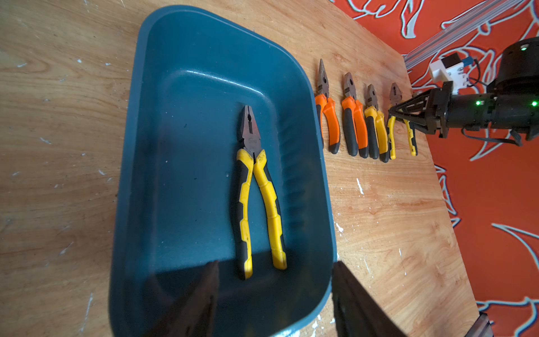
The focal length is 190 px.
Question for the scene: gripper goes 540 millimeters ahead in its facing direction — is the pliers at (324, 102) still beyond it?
No
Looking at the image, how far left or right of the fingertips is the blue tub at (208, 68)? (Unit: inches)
2.8 inches left
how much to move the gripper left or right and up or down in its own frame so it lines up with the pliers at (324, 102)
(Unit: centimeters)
8.5 centimeters right, 3.3 centimeters up
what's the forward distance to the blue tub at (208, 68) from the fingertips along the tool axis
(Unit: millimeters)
~172 millimeters
